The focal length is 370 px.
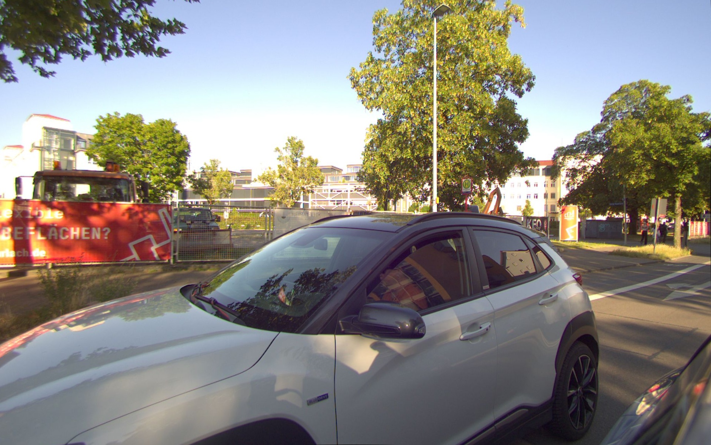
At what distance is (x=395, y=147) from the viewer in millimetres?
16632

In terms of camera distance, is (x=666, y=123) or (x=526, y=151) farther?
(x=666, y=123)

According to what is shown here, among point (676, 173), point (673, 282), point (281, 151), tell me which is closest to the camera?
point (673, 282)

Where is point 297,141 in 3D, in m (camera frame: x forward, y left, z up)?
(31.78, 4.57, 6.35)

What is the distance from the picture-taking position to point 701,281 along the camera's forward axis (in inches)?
403

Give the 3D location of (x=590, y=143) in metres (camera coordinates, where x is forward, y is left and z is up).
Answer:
(38.51, -25.08, 7.52)

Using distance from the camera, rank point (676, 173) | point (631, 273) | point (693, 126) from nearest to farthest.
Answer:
point (631, 273), point (693, 126), point (676, 173)

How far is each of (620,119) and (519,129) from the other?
416 inches

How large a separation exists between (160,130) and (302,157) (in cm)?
1111

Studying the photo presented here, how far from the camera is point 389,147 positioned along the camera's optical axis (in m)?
16.2

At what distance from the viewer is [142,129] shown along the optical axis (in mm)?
26718

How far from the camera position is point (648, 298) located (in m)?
7.67

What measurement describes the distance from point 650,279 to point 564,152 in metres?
32.9

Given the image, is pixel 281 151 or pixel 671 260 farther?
pixel 281 151

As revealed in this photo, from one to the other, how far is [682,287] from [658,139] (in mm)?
14289

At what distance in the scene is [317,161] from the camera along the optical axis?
32522 millimetres

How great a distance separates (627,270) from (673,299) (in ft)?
18.9

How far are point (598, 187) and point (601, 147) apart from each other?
5127mm

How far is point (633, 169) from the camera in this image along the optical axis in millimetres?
22293

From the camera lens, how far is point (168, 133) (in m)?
27.9

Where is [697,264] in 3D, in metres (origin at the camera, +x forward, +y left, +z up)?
(14.79, -13.94, -1.79)

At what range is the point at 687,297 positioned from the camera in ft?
25.7

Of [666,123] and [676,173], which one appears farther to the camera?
[676,173]
